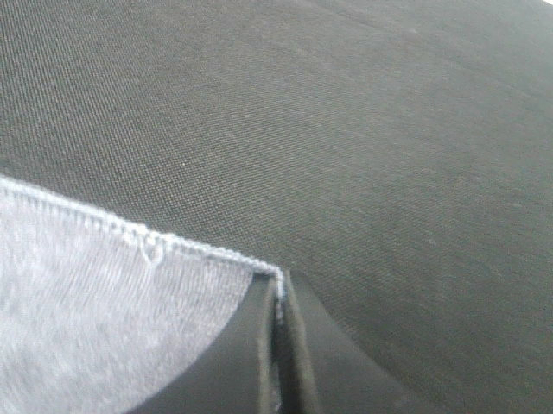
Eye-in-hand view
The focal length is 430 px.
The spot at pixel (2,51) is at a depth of 214 millimeters.
